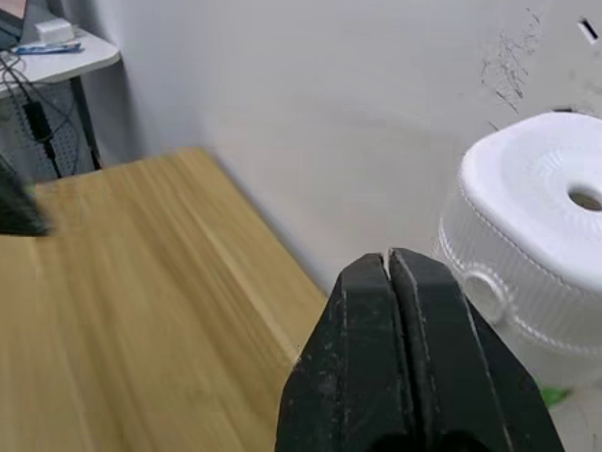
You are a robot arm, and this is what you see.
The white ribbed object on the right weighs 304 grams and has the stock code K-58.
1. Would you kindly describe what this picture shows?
A black gripper is seen above a wooden surface beside a pale, scuffed wall, with a white ribbed object on the right and a white table with dangling cables in the background.
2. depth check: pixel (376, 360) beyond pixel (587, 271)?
No
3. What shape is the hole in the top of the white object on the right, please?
The hole is round.
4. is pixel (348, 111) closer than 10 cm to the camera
No
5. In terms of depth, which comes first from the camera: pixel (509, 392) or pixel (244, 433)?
Pixel (509, 392)
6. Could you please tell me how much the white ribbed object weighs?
304 grams
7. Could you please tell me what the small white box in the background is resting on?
The small white box is on the white table in the corner.
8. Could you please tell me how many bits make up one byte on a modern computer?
Eight bits
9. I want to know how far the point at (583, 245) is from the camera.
10.8 cm
